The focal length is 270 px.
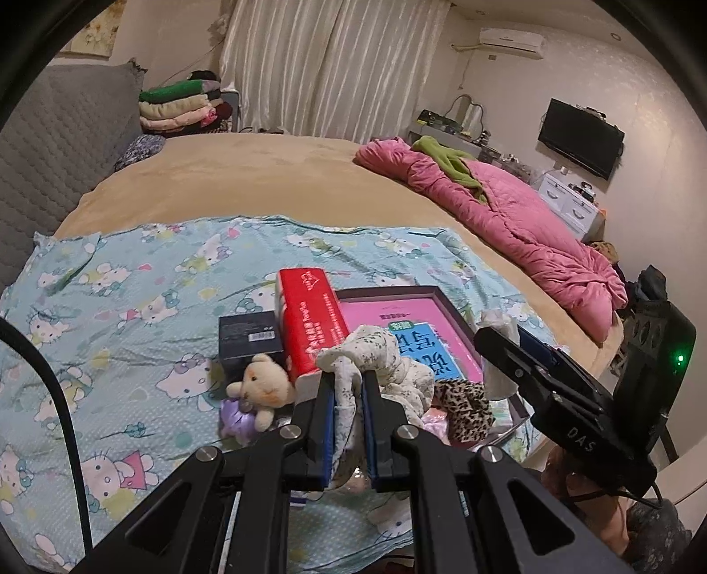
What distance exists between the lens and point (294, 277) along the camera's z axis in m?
0.360

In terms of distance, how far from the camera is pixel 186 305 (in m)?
0.376

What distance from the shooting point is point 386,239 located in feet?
2.235

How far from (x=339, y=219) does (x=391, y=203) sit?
266 millimetres

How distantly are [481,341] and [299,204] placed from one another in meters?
0.666

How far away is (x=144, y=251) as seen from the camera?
441 mm

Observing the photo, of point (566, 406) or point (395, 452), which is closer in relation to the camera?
point (395, 452)

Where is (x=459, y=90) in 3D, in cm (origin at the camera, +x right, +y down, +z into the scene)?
(131.4, -248.6, 257.7)

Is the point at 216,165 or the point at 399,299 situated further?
the point at 216,165

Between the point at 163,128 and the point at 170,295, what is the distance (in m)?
1.591

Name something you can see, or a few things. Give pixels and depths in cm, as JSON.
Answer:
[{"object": "white floral scrunchie", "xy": [384, 367], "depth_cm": 11.8}, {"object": "black box", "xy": [249, 340], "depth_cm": 29.0}, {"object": "purple bow", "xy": [238, 422], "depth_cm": 23.5}, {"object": "red tissue pack", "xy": [309, 318], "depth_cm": 30.5}, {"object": "pink quilt", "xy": [509, 211], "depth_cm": 91.9}, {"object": "Hello Kitty sheet", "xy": [131, 318], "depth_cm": 31.9}]

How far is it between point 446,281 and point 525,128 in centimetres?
255.6

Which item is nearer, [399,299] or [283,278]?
[283,278]

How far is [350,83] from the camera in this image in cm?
230.2

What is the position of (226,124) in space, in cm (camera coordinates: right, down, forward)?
(-88.0, -116.2, 152.2)

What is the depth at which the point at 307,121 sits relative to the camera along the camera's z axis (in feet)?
8.038

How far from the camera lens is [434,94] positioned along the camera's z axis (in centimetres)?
267.1

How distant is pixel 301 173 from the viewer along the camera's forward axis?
0.953m
